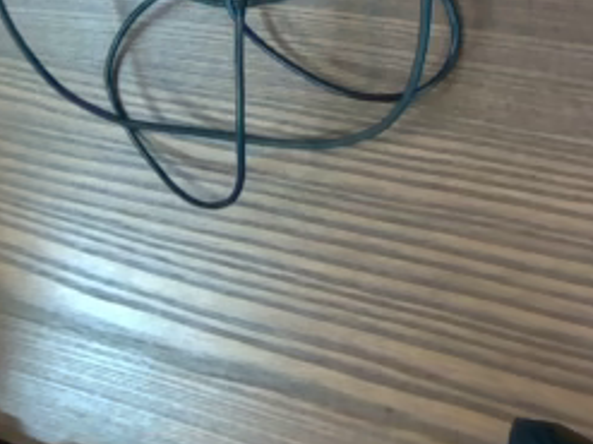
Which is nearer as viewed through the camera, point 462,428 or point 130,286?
point 462,428

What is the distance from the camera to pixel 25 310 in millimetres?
425

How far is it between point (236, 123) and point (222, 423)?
16.5 cm

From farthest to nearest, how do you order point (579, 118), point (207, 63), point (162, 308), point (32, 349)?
1. point (32, 349)
2. point (162, 308)
3. point (207, 63)
4. point (579, 118)

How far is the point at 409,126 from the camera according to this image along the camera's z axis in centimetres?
34.5

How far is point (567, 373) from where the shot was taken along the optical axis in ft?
1.17

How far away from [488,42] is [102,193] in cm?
19.6

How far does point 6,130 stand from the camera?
399 millimetres

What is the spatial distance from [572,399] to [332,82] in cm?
16.6

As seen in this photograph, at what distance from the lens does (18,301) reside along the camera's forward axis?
1.392ft

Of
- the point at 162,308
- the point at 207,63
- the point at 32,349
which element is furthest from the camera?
the point at 32,349

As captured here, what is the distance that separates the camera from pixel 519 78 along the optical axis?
330 mm

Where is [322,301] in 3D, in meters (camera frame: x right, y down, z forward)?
(0.010, 0.037, 0.376)

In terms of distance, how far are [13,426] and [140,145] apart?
0.20 meters

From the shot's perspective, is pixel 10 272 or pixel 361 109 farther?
pixel 10 272

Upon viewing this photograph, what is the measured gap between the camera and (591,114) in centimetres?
32.7

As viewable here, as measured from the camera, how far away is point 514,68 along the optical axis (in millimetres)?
329

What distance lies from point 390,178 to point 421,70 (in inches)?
2.09

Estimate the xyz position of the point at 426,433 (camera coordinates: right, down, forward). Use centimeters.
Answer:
(5.6, 9.6, 38.0)

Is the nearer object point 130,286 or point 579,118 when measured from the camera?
point 579,118

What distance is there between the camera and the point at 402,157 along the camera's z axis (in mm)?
350

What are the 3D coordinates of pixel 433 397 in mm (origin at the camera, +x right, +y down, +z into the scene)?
(59, 78, 374)

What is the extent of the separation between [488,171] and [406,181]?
33mm
